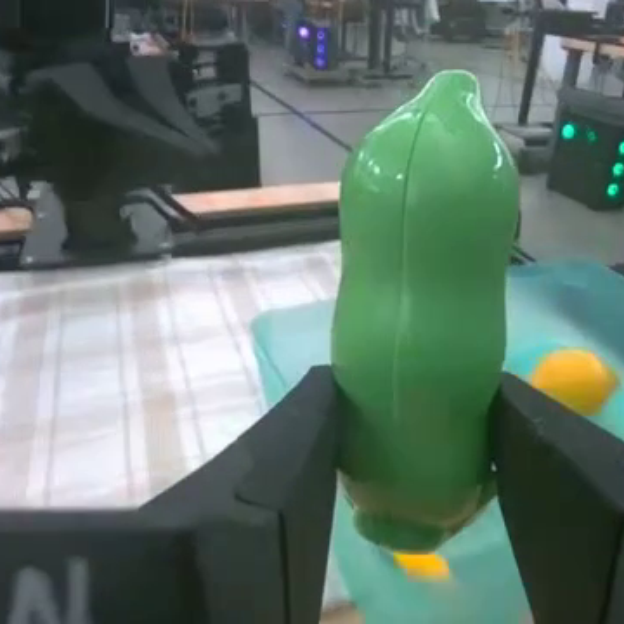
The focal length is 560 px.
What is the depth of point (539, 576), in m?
0.09
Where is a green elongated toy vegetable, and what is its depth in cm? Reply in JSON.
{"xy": [429, 196], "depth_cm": 8.9}
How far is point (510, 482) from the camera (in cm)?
9.5
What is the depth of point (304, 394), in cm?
9.0
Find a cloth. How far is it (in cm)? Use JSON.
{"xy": [71, 387], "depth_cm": 36.2}
